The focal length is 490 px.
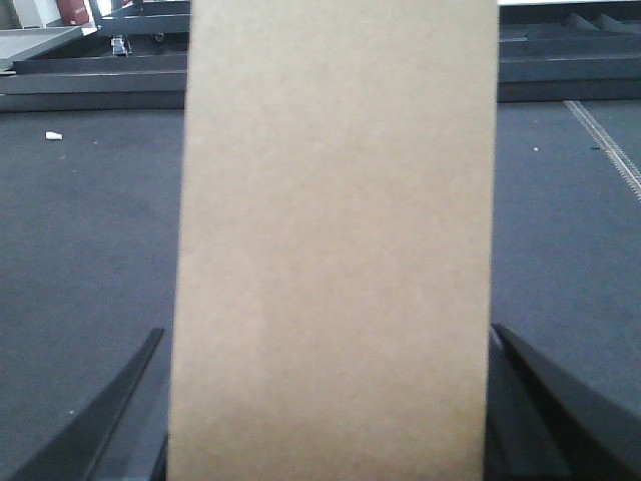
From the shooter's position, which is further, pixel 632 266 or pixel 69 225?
pixel 69 225

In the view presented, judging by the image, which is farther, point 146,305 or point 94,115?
point 94,115

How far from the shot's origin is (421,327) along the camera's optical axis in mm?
85

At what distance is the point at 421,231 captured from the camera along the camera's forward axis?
0.085 metres

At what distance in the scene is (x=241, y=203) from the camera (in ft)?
0.286

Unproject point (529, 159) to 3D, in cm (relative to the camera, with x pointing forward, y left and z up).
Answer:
(77.1, -32.4, 9.8)

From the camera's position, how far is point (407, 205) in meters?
0.085

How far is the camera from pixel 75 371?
489mm

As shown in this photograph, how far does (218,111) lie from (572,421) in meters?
0.075

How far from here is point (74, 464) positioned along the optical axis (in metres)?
0.069

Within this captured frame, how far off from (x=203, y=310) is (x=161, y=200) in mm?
708

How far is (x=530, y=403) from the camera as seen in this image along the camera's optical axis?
8.7 cm

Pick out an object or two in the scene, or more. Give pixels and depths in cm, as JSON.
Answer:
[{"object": "belt", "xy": [90, 220], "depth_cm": 72.2}, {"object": "dark rail", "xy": [90, 86], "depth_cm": 105.7}, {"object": "small white scrap", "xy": [53, 135], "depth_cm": 98.1}, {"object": "box", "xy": [337, 200], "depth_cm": 8.6}]

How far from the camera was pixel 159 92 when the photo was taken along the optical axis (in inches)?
40.95

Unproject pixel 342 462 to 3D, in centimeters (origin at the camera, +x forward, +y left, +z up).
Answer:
(8.6, -0.4, -4.1)

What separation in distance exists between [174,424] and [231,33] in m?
0.069

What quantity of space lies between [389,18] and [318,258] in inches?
1.73

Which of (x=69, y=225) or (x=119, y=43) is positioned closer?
(x=69, y=225)
